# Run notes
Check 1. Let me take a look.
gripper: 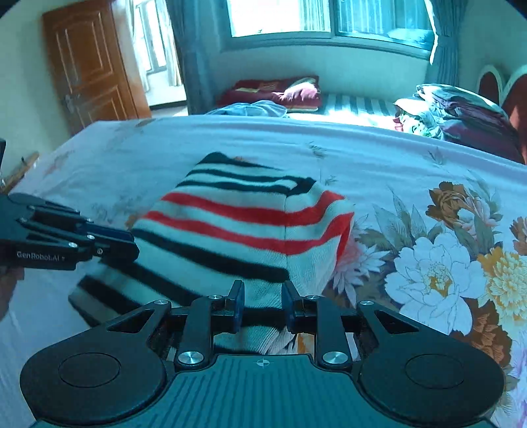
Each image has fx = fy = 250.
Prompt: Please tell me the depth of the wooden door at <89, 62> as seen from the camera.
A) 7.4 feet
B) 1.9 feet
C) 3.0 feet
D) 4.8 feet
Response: D

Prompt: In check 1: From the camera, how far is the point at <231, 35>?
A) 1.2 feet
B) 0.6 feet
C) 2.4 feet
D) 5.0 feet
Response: D

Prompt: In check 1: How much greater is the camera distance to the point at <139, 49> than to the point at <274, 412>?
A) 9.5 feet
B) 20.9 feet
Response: A

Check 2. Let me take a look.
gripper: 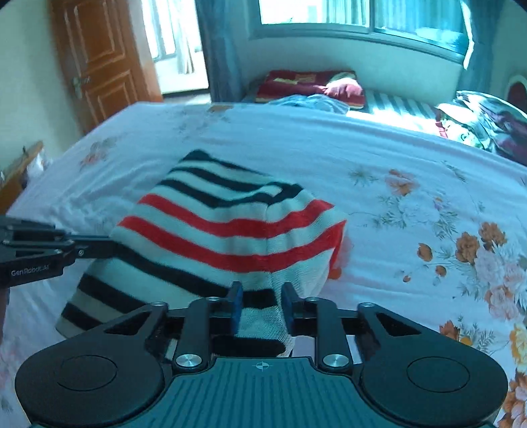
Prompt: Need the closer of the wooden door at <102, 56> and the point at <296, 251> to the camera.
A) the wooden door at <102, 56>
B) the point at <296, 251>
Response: B

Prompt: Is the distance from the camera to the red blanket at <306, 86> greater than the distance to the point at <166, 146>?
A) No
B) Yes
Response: B

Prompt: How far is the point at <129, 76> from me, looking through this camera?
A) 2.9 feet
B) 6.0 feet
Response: B

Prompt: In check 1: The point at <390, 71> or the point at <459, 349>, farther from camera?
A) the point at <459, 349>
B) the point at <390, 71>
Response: B

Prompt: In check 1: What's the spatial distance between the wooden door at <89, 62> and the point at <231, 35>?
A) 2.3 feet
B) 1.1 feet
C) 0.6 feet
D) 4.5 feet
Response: D

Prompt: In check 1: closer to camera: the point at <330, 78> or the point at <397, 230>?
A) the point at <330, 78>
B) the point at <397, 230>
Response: B

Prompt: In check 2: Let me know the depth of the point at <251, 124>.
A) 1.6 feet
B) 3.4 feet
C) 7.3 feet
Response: A

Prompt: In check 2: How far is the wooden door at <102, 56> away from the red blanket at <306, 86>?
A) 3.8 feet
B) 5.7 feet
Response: B

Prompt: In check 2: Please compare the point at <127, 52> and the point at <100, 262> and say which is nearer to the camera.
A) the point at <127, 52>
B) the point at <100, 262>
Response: B

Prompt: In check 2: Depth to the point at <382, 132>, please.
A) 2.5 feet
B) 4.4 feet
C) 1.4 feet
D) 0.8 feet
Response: C

